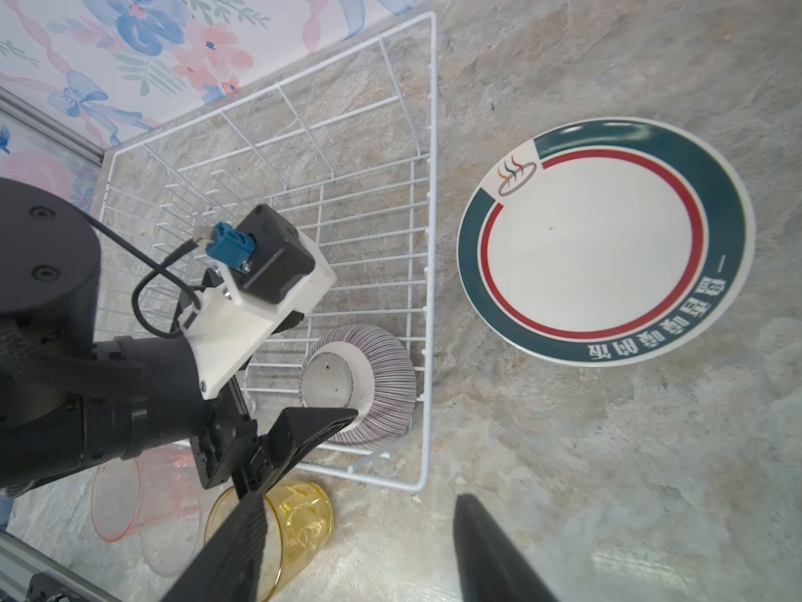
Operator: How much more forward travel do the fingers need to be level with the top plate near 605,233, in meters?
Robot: Estimated 0.197 m.
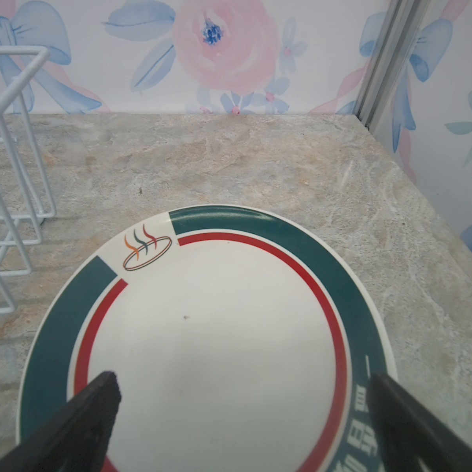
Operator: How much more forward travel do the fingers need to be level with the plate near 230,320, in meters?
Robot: Estimated 0.058 m.
